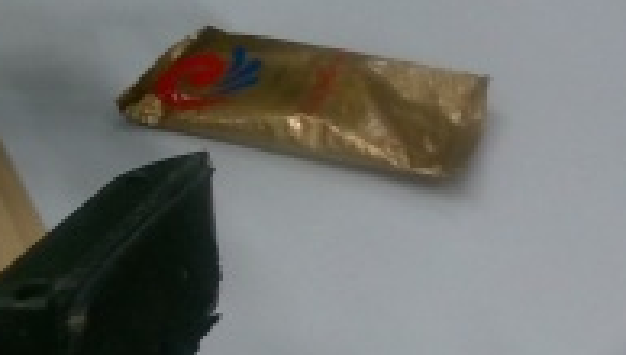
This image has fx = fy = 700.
Comparing point (x=91, y=298) and point (x=59, y=11), the more distant object is point (x=59, y=11).
Comparing point (x=466, y=301) and point (x=246, y=172), the more distant object is point (x=246, y=172).
Comparing point (x=556, y=82) and point (x=592, y=337), the more distant object is point (x=556, y=82).
Measured from the camera, point (x=514, y=117) is forty-one centimetres away.
The distance separating point (x=59, y=11) and point (x=246, y=172) is roughly twenty-four centimetres.
